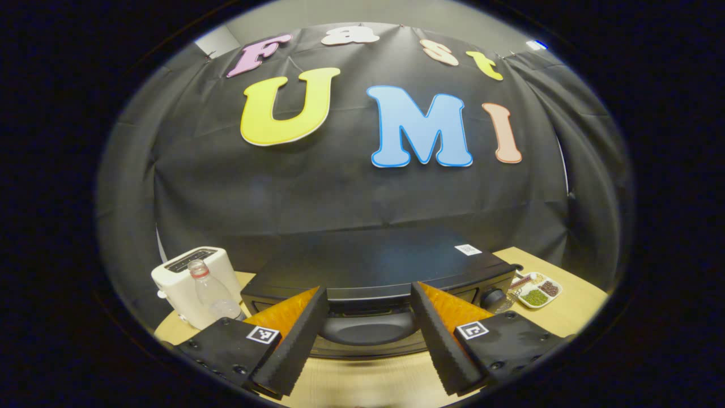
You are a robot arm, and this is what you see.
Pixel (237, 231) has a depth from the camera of 49 centimeters.
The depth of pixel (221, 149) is 42 centimeters.
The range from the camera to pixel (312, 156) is 48 centimeters.
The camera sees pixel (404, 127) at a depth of 49 centimeters.
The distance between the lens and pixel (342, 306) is 16 centimeters.
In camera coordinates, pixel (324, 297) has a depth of 13 centimeters.
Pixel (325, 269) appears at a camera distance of 22 centimeters.
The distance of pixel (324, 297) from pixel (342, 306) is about 4 centimeters.
